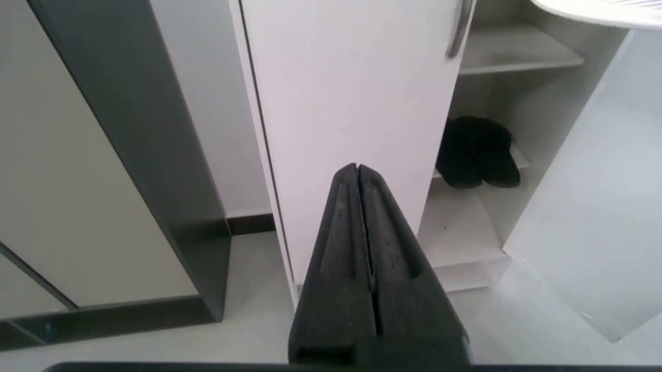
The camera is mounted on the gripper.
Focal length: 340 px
- Say the depth of the bare shelf at pixel (517,47).
- 54.5 centimeters
- Work out which of pixel (515,282) and pixel (366,29) is closer to the camera.
- pixel (366,29)
- Which of these is closer to the viewer: pixel (622,231) or pixel (212,85)?
- pixel (622,231)
